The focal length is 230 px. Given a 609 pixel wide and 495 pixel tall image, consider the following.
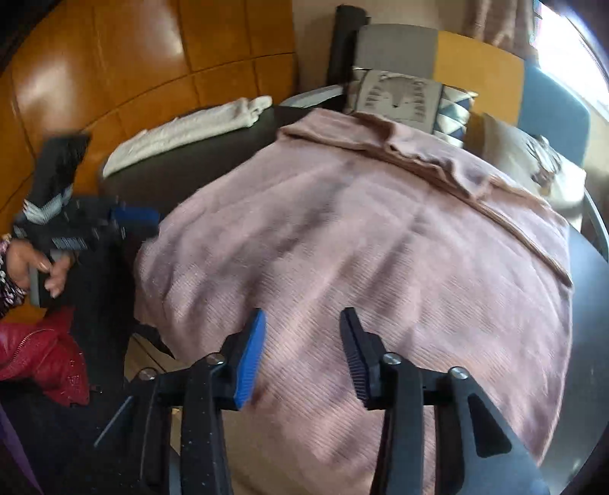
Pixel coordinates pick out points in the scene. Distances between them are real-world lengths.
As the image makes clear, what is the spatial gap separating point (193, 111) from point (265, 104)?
46.3cm

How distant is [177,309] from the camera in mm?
178

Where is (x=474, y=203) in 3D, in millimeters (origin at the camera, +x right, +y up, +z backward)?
(222, 65, -234)

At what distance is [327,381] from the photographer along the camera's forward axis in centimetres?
13.3

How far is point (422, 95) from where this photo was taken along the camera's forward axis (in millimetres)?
616

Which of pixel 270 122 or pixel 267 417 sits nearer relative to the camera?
pixel 267 417

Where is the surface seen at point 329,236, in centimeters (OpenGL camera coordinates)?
(2.6, 1.6, -20.9)

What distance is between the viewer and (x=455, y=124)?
0.595 meters

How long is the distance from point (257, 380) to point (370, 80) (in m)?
1.007

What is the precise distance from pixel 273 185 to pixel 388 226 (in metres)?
0.143

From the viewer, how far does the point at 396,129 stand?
12.13 inches

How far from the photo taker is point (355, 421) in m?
0.114

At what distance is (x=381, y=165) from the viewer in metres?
0.291

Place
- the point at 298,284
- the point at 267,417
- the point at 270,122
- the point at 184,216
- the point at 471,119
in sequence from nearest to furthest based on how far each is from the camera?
the point at 267,417 → the point at 298,284 → the point at 184,216 → the point at 270,122 → the point at 471,119

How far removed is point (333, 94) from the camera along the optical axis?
0.805 meters

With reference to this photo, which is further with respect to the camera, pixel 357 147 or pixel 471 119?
pixel 471 119

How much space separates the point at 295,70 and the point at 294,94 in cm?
17.7

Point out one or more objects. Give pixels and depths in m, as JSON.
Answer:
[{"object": "dark table", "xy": [182, 171], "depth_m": 0.376}]
